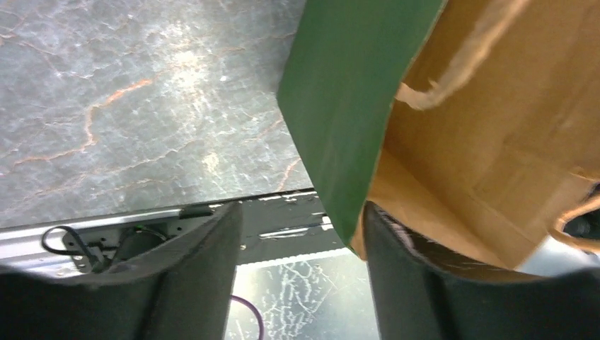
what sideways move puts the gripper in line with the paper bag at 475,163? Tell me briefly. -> Roughly 130 mm right.
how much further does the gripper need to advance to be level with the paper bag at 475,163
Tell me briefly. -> 67 mm or so.
